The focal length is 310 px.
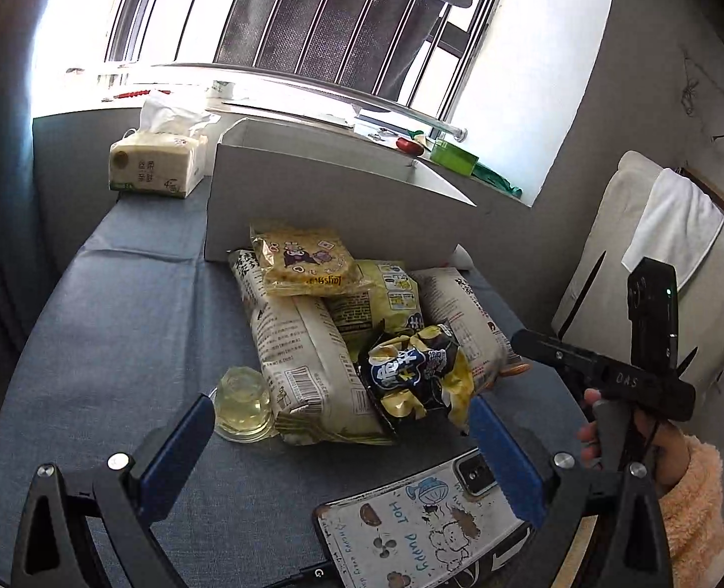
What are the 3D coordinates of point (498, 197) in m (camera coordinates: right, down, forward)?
(0.331, -0.234, 0.669)

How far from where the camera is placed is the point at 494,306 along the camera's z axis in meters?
0.42

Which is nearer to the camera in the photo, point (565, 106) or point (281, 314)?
point (281, 314)

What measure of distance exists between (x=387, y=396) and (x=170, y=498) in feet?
0.49

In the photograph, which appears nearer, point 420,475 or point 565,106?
point 420,475

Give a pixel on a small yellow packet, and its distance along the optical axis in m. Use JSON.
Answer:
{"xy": [304, 259], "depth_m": 0.226}

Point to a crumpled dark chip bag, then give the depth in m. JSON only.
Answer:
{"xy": [414, 374], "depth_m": 0.197}

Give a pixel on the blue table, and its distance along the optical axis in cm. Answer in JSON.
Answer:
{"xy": [99, 319], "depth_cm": 17.4}

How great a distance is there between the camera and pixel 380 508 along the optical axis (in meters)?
0.14

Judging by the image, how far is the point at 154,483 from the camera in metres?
0.05

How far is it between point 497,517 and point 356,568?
0.11m

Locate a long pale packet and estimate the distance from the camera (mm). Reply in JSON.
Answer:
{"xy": [299, 354], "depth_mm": 181}

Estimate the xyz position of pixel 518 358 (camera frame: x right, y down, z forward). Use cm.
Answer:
(15.6, 6.3, 27.4)

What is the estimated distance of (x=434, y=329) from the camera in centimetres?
22.9

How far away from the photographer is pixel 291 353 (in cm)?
18.1

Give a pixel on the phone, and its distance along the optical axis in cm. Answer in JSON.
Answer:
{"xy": [424, 524], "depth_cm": 14.1}

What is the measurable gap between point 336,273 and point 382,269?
0.06 m

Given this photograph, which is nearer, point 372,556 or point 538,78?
point 372,556

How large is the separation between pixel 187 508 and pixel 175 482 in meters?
0.08

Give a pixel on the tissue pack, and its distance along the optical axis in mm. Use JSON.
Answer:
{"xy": [159, 164], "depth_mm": 321}

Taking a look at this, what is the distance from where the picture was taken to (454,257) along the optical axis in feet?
1.49

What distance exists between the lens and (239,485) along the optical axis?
5.35 inches

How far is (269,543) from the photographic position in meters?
0.12
